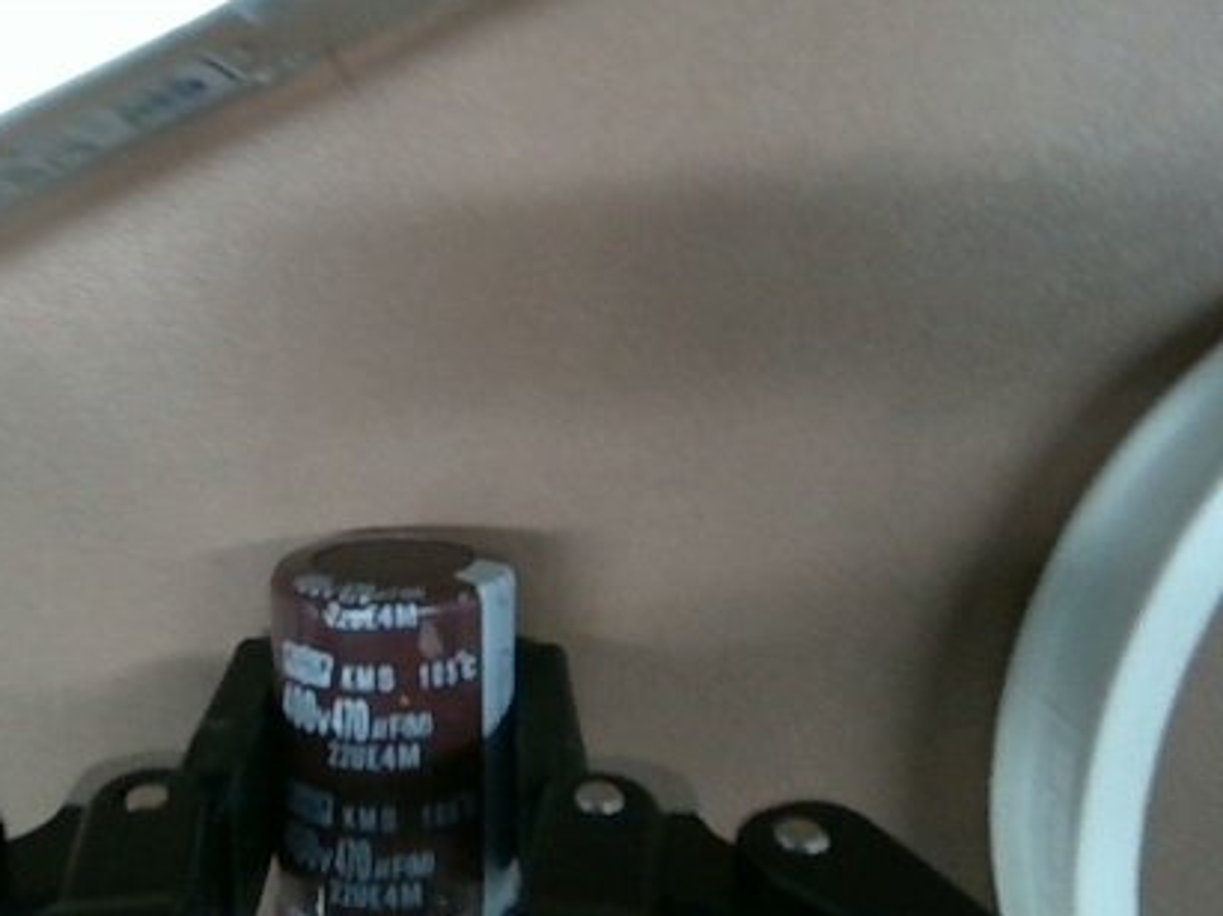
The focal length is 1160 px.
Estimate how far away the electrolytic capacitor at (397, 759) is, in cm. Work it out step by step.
Physical span ≈ 2.5 cm
Edges: (284, 759), (495, 759)
Apparent span = 495 - 284 = 211 px
Distance from the camera = focal length · physical span / apparent span = 1160 · 2.5 / 211 = 13.7 cm
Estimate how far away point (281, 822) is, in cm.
13.9
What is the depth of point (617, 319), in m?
0.16
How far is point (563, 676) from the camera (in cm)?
15.0
